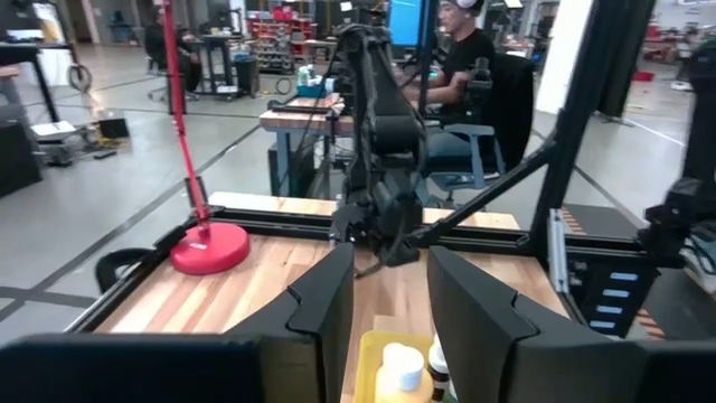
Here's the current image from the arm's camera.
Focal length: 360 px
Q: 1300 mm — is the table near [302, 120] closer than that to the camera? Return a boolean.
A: false
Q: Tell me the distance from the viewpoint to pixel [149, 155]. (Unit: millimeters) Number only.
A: 3674
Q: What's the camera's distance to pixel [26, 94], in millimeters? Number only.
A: 3845
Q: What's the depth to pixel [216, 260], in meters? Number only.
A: 0.653
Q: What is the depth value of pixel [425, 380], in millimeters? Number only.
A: 311
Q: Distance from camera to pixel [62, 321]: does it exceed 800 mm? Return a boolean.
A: true
